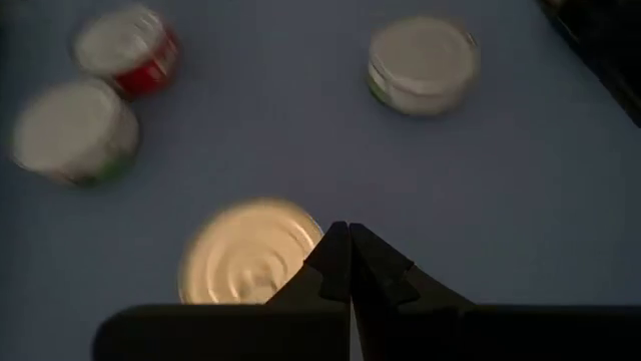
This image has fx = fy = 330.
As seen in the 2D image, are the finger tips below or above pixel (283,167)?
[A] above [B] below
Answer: B
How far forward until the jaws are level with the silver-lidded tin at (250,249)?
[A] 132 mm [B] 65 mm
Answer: B
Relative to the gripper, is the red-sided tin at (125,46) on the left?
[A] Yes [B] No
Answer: A
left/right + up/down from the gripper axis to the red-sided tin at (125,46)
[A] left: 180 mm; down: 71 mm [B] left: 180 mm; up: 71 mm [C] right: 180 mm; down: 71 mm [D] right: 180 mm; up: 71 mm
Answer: B
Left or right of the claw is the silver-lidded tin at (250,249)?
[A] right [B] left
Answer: B
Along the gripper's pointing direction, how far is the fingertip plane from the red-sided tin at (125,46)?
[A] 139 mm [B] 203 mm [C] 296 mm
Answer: B
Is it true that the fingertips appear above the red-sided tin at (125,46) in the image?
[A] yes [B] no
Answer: B
